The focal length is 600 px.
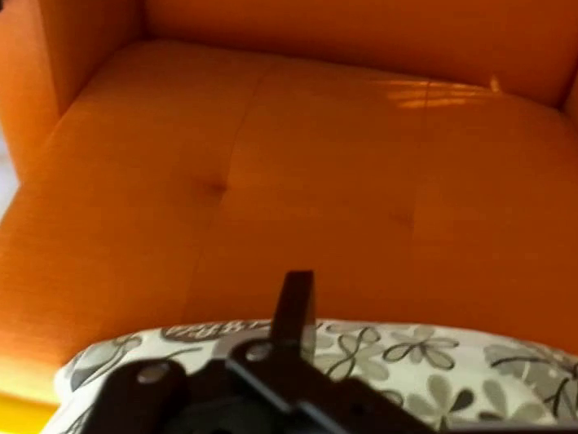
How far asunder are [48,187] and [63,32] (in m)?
0.160

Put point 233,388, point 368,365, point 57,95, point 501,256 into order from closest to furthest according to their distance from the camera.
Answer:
point 233,388 < point 368,365 < point 501,256 < point 57,95

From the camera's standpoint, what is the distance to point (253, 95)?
697 millimetres

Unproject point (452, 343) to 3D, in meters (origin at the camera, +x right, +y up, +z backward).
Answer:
(0.119, -0.093, -0.426)

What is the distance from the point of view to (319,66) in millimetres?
763

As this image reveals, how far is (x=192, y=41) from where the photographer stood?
0.805 m

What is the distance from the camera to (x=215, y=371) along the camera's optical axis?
0.397 feet

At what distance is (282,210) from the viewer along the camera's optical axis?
582mm

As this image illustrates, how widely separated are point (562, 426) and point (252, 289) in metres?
0.443

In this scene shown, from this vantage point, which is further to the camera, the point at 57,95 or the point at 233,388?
the point at 57,95

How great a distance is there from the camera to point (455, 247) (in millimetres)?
555

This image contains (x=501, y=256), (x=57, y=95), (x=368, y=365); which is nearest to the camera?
(x=368, y=365)

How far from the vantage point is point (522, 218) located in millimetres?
585

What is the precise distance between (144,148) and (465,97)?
15.26 inches

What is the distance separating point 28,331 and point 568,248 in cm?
49.6

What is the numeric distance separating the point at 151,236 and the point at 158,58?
281 millimetres

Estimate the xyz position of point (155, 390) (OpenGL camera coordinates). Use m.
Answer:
(-0.023, -0.030, -0.106)

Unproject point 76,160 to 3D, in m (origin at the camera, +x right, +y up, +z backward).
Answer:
(-0.206, 0.056, -0.618)

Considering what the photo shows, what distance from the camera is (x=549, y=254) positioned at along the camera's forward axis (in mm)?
558

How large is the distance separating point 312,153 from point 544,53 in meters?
0.341

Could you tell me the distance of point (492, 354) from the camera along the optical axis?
0.420 m

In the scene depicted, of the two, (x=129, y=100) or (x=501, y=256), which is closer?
(x=501, y=256)

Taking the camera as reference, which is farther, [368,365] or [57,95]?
[57,95]
